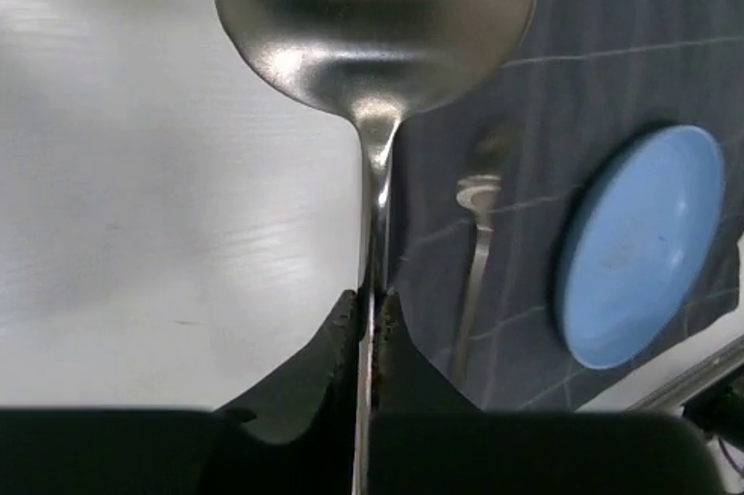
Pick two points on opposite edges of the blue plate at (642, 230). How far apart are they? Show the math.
Physical span ≈ 19.6 cm
Edge pixels: (576, 360), (698, 127)
Apparent span = √((698 - 576)² + (360 - 127)²) = 263 px
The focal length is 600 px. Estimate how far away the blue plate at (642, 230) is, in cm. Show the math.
Depth = focal length · physical span / apparent span = 600 · 19.6 / 263 = 44.7 cm
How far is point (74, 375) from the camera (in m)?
0.243
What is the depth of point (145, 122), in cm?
22.5
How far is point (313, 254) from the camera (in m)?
0.295
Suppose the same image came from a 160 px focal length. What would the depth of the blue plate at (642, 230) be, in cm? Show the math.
Depth = focal length · physical span / apparent span = 160 · 19.6 / 263 = 11.9 cm
